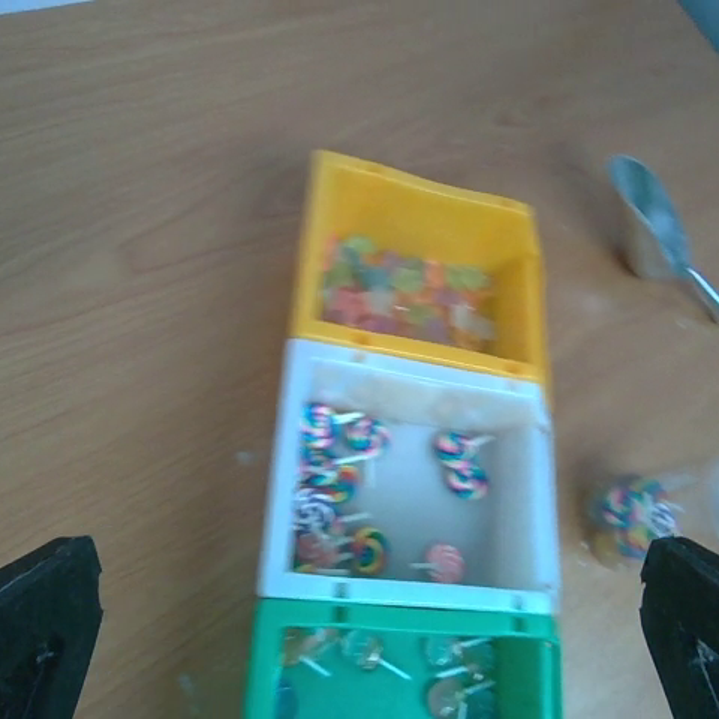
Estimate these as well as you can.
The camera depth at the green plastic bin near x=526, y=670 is 31.7 cm.
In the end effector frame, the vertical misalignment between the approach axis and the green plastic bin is 21.4 cm down.
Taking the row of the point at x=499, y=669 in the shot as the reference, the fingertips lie above it.
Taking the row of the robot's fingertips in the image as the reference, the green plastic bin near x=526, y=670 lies below it.
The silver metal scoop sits 43.4 cm from the gripper's fingertips.
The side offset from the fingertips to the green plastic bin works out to 8.6 cm to the right.
